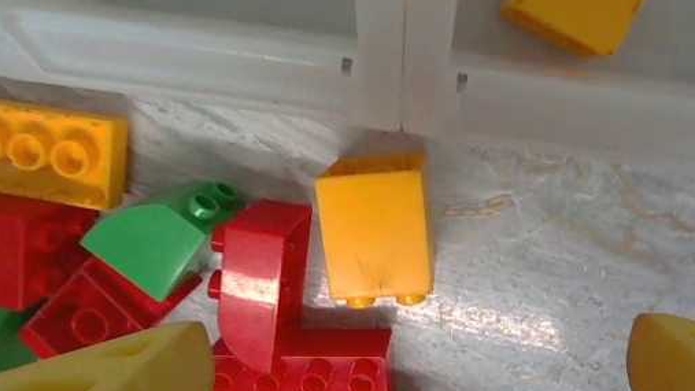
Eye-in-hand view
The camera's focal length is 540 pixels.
Q: If this photo were rotated a quarter turn anticlockwise, which part would the green brick at (152, 242) end up in, bottom or top?
A: bottom
Q: If the green brick at (152, 242) is the target, is a leftward correction in the camera view the wrong move?
A: no
